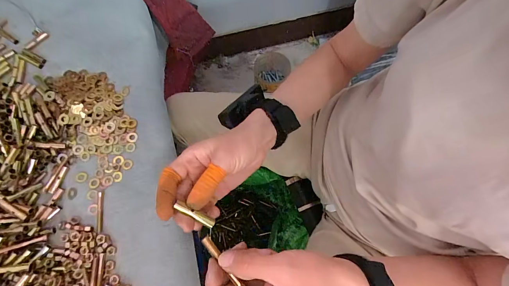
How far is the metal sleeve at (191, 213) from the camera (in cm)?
26.0
